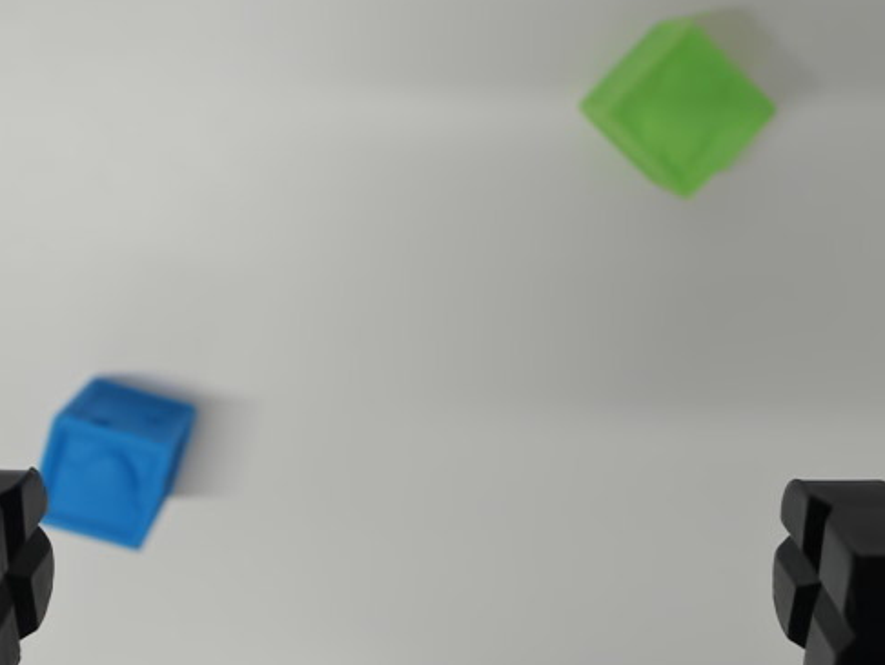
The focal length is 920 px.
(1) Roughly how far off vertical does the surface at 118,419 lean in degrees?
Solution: 1
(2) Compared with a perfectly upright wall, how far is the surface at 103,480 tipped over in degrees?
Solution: 88
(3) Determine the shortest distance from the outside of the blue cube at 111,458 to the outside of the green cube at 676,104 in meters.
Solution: 0.239
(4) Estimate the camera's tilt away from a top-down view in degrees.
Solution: 16
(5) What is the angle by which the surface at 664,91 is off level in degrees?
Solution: 5
